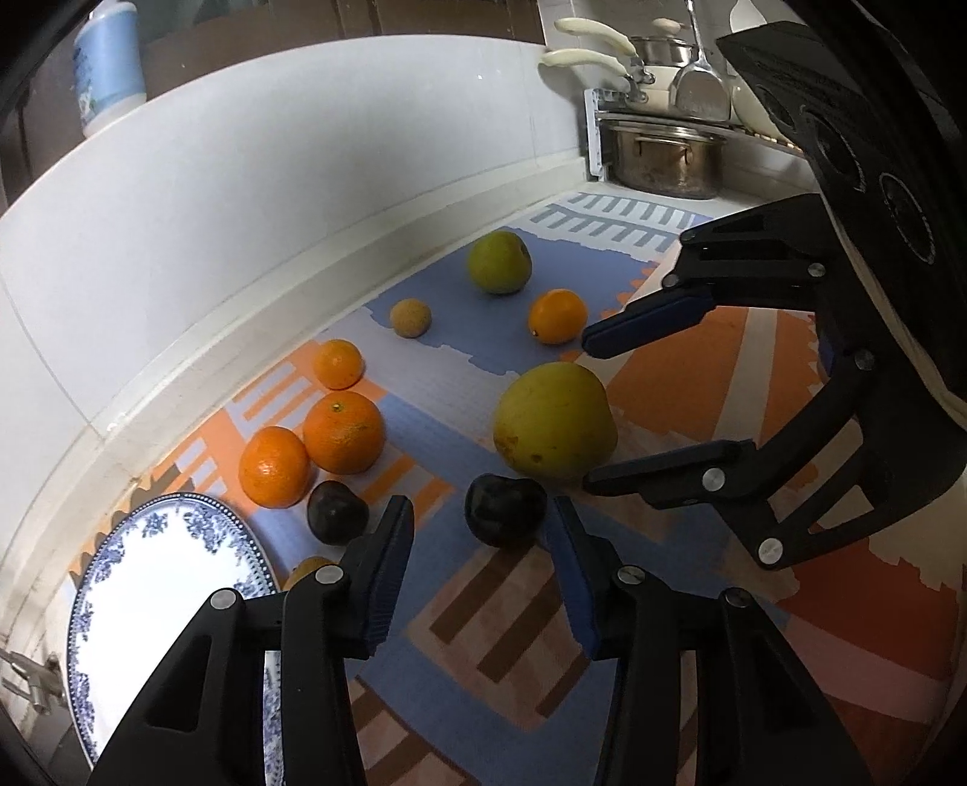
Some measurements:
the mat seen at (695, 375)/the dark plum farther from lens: The mat.
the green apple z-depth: 10in.
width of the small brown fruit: 1in.
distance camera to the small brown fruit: 9in.
